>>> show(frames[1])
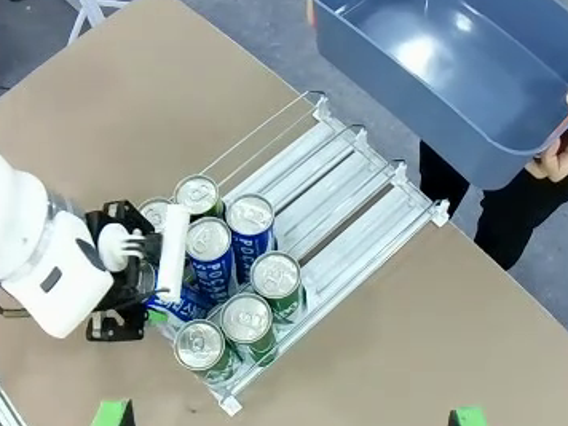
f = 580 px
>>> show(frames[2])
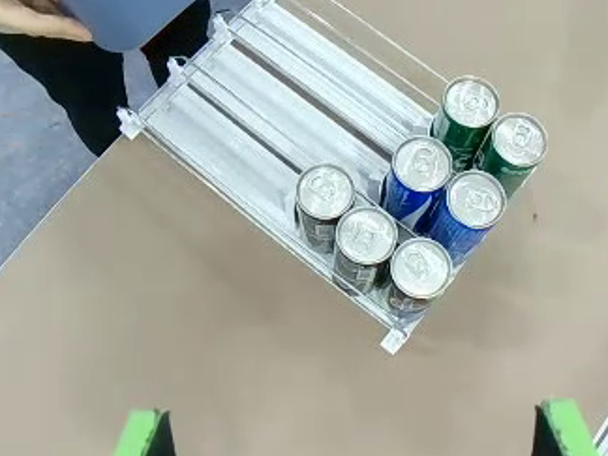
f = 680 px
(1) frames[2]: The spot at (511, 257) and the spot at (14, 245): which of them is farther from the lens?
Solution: The spot at (14, 245).
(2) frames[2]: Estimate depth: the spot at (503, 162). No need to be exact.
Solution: 566 mm.
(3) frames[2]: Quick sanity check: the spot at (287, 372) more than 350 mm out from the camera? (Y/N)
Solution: Y.
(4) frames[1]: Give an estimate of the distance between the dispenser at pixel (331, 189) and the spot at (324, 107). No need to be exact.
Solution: 126 mm.
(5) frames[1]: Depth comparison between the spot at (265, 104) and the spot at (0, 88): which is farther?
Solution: The spot at (0, 88).
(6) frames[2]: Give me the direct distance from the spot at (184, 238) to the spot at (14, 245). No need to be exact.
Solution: 1102 mm.
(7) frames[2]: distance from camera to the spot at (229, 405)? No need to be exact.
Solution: 643 mm.
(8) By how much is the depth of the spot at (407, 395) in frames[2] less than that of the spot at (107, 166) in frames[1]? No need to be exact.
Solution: 175 mm.
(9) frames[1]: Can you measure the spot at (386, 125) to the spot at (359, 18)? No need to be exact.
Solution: 1253 mm.
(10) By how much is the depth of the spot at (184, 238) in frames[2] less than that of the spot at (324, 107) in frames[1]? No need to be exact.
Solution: 120 mm.
